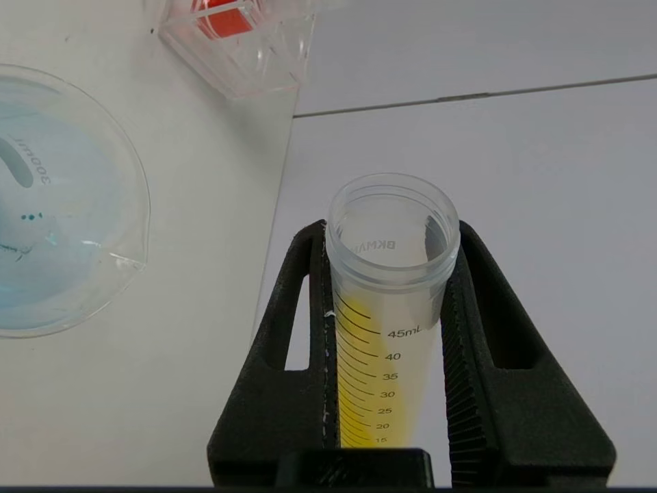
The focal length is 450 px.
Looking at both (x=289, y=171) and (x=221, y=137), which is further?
(x=289, y=171)

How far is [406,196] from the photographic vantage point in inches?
4.73

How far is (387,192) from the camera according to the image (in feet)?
0.397

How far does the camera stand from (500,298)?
98mm

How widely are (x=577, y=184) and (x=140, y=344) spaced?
336 mm

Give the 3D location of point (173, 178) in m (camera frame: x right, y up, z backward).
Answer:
(-0.111, 0.049, -0.325)

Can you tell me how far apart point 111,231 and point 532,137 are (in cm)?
32.1

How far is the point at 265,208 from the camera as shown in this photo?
1.408 feet

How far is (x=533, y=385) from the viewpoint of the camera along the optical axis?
76 millimetres

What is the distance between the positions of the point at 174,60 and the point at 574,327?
0.339 metres

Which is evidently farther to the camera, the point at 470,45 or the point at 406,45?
the point at 406,45

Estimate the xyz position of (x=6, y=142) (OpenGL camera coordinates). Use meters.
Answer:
(-0.130, 0.042, -0.186)

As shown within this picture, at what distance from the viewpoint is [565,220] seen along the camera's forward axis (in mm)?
327

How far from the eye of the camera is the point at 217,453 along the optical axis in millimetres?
70

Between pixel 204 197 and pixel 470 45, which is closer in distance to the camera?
pixel 204 197

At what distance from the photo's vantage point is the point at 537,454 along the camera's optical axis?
0.065 metres

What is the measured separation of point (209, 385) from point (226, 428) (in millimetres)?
309
